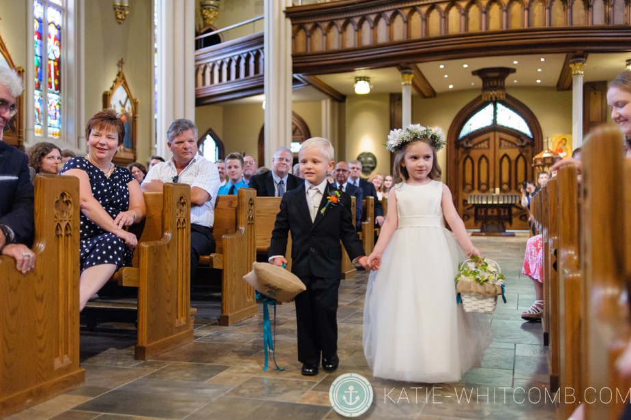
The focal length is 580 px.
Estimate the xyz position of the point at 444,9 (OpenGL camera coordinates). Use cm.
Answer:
(249, 386, -1112)

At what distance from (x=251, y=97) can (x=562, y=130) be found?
835cm

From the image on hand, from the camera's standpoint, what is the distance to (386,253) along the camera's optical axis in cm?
304

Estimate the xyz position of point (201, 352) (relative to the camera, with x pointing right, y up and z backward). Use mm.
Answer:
(-688, -859, -3482)

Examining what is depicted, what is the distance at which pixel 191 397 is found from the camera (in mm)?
2603

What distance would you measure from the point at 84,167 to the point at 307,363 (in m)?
1.74

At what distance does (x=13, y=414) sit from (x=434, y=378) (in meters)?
1.84

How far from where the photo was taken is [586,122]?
1442 cm

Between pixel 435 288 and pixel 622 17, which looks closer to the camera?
pixel 435 288

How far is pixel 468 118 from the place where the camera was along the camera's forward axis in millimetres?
15799

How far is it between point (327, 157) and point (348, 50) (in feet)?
30.5

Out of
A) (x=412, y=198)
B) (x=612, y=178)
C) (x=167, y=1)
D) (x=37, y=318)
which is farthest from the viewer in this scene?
(x=167, y=1)

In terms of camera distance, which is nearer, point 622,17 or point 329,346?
point 329,346

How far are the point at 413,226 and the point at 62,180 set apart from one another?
1.74 meters

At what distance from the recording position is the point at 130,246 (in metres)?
3.44

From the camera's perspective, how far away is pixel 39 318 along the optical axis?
2559mm

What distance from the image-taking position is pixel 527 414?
7.86 feet

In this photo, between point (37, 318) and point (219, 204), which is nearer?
point (37, 318)

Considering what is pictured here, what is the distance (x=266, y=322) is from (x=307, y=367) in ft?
1.05

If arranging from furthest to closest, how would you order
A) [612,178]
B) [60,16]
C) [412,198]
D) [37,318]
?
1. [60,16]
2. [412,198]
3. [37,318]
4. [612,178]

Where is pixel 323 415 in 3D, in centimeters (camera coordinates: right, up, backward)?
(3, -85, -238)

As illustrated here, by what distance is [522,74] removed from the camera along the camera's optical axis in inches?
529

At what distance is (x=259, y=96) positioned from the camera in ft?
51.9
